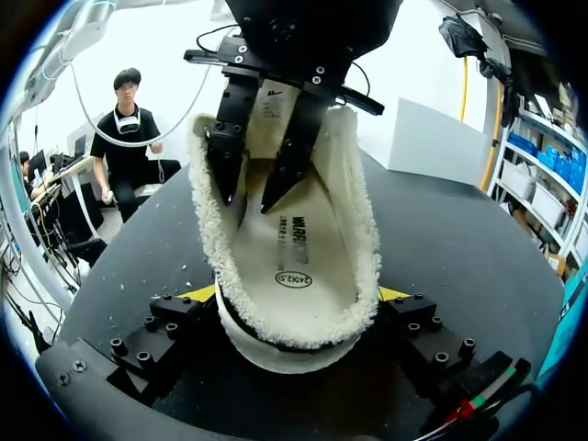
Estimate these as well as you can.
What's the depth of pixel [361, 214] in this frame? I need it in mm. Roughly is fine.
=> 93 mm
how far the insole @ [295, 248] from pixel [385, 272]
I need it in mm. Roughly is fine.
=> 73 mm
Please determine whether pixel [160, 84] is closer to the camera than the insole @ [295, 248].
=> No
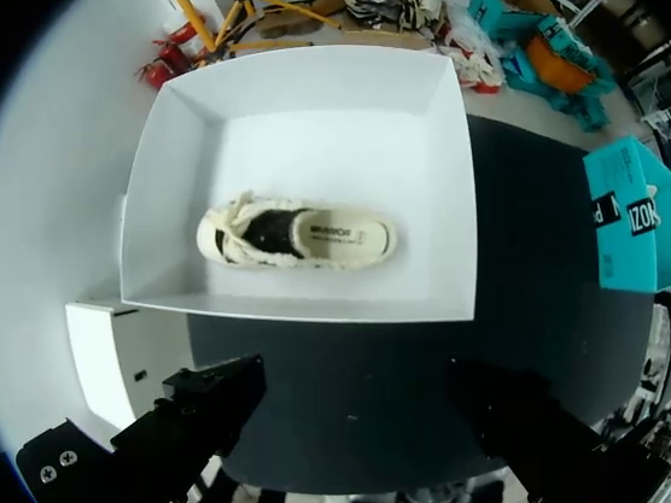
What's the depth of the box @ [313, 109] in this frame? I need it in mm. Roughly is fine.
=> 361 mm
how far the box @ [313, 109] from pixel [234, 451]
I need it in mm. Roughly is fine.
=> 611 mm
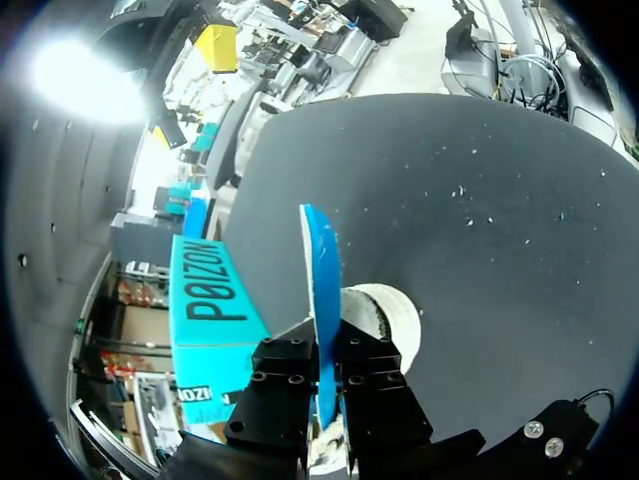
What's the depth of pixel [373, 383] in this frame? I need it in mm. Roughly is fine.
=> 65 mm
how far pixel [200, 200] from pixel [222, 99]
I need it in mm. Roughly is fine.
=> 3818 mm
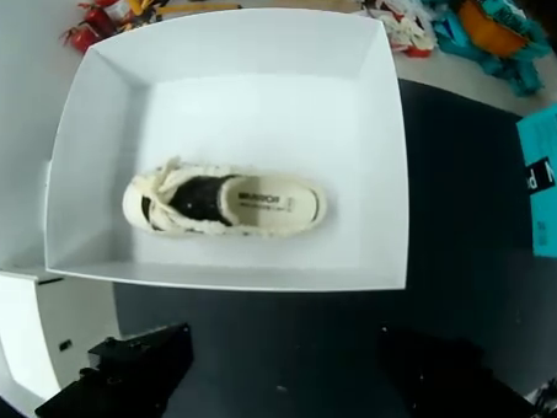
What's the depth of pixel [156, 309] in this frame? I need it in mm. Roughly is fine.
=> 333 mm
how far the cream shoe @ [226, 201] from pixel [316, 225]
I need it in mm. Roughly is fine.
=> 132 mm
